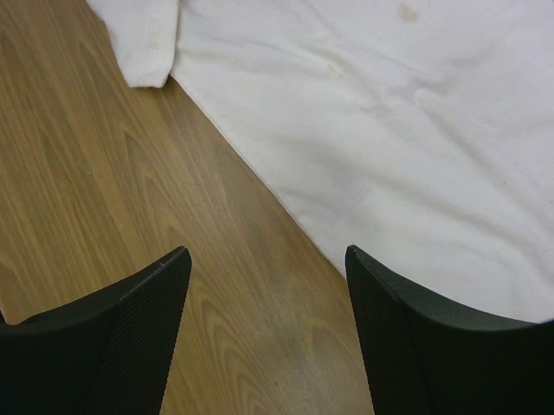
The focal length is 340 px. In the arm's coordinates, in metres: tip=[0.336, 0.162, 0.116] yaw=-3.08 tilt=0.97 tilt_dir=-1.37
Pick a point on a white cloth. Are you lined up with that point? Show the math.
White cloth: at (395, 120)
Spot straight below the gripper: (299, 247)
Gap right in the image: about 0.070 m
Gap up in the image: about 0.088 m
Image right, in the arm's axes = (cos(yaw), sin(yaw)) = (cos(-3.08), sin(-3.08)) = (-0.998, -0.062)
Image up, in the arm's axes = (-sin(yaw), cos(yaw)) = (0.062, -0.998)
Move = gap right * image right + gap up * image up = 0.070 * (-0.998, -0.062) + 0.088 * (0.062, -0.998) = (-0.064, -0.092) m
New position = tip + move = (0.336, 0.162) + (-0.064, -0.092) = (0.272, 0.070) m
Length of the move = sqrt((-0.064)^2 + (-0.092)^2) = 0.112 m
Lined up (within 0.02 m)? 0.112 >= 0.02, so no
